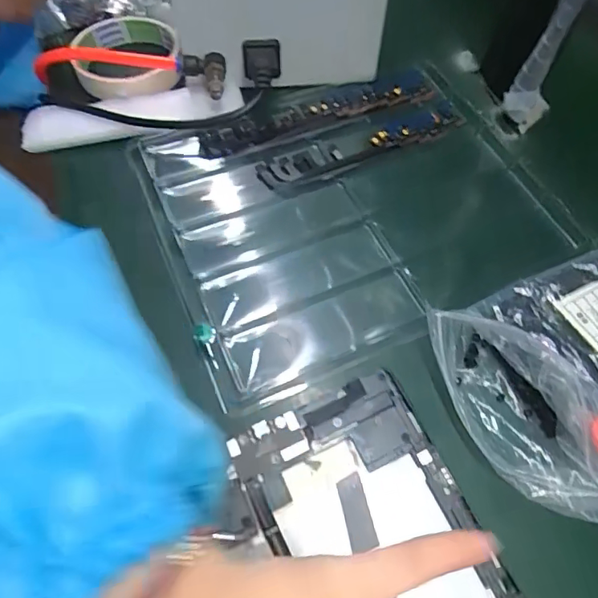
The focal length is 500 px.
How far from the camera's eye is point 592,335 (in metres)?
0.287

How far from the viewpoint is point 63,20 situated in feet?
1.460

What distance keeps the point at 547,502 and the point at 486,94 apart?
0.326m

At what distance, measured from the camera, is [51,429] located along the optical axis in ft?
0.450

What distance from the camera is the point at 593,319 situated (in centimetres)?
29.3

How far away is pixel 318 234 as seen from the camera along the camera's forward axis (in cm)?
33.4

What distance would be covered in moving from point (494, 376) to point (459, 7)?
50.0cm

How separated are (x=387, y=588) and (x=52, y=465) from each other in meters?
0.107

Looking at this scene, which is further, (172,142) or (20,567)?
(172,142)

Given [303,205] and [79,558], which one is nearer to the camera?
[79,558]

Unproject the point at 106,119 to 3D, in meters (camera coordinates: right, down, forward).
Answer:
(-0.144, -0.135, 0.374)

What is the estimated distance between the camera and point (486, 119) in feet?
1.251

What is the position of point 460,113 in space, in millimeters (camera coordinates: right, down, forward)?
(132, -152, 395)

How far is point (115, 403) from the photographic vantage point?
0.476 feet

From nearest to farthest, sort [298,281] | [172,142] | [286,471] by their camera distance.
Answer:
[286,471], [298,281], [172,142]

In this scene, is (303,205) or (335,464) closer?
(335,464)

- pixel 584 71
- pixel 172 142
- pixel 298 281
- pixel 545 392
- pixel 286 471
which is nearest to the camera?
pixel 286 471

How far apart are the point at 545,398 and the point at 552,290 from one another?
0.074 meters

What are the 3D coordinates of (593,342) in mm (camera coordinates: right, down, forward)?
(173, 25, 286)

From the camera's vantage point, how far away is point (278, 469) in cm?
24.2

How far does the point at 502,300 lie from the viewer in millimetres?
310

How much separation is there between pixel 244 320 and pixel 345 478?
0.110 metres

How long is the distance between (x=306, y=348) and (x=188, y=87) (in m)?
0.240
